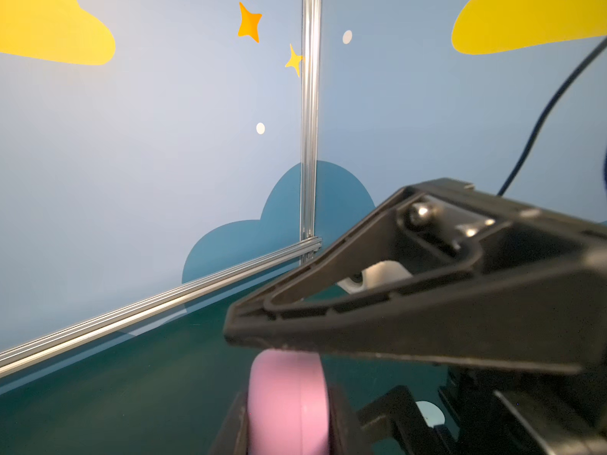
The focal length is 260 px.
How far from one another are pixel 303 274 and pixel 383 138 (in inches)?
22.36

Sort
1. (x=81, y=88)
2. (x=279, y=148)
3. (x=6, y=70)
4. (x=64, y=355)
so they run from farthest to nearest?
(x=279, y=148) > (x=64, y=355) > (x=81, y=88) > (x=6, y=70)

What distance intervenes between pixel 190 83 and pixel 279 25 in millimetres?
253

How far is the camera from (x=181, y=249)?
0.556m

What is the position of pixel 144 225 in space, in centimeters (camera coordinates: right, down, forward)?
(-32.0, -0.2, 49.6)

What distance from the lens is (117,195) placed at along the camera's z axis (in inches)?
17.89

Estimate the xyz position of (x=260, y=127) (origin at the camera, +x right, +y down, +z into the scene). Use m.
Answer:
(-0.107, -0.220, 0.627)

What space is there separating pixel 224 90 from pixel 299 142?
0.236 metres

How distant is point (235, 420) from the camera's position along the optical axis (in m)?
0.067

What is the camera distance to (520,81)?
0.442 metres

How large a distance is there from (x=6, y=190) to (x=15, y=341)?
9.53 inches

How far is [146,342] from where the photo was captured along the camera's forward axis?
49.4 centimetres

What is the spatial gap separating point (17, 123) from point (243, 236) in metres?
0.433

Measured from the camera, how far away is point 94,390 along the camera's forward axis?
0.390 meters

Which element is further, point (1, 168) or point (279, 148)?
point (279, 148)

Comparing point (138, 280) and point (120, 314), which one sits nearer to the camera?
point (120, 314)

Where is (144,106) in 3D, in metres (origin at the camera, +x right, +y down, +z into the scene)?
(-0.286, -0.202, 0.457)

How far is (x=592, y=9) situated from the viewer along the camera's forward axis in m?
0.388

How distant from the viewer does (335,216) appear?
2.395 ft

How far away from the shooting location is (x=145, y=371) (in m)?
0.433

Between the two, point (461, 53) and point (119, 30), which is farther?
point (461, 53)

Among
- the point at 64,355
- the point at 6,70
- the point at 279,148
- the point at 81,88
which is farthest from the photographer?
the point at 279,148

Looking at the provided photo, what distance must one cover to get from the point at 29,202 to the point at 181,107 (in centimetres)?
29.1
